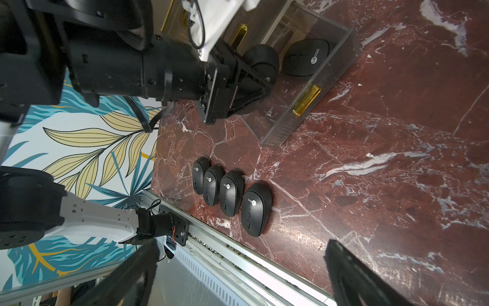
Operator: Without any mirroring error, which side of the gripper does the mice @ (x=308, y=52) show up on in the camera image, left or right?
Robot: right
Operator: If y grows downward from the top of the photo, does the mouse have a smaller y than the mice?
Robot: no
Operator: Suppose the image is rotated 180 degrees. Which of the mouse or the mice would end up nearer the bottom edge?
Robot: the mice
